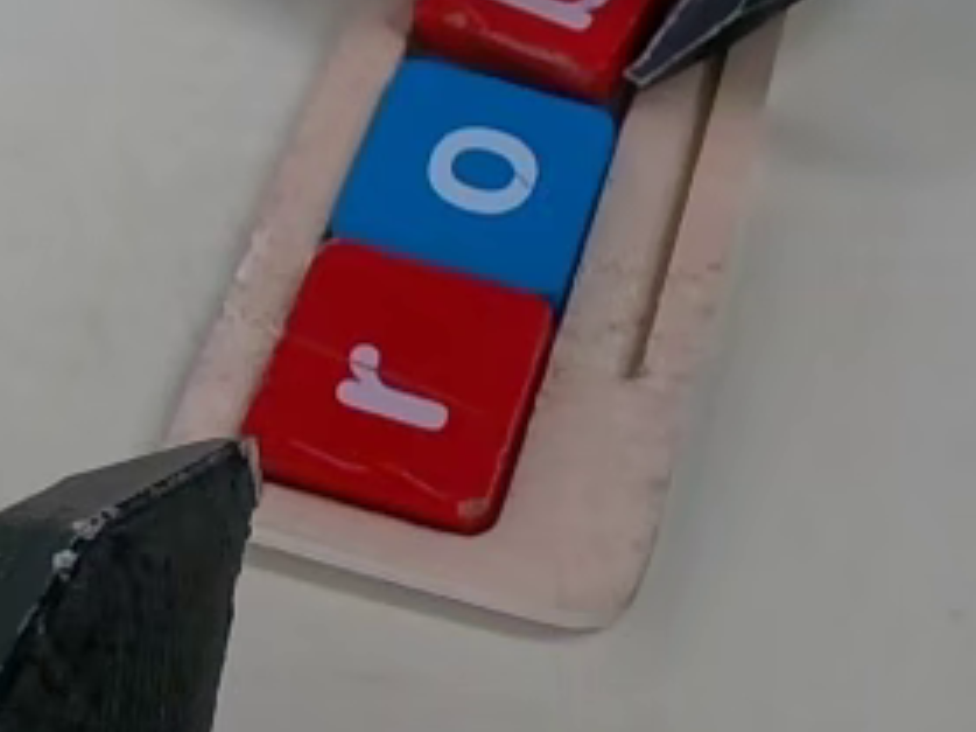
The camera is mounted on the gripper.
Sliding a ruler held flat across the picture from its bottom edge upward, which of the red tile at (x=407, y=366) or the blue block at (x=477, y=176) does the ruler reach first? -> The red tile.
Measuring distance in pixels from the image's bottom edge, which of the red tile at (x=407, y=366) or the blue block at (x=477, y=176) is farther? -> The blue block.
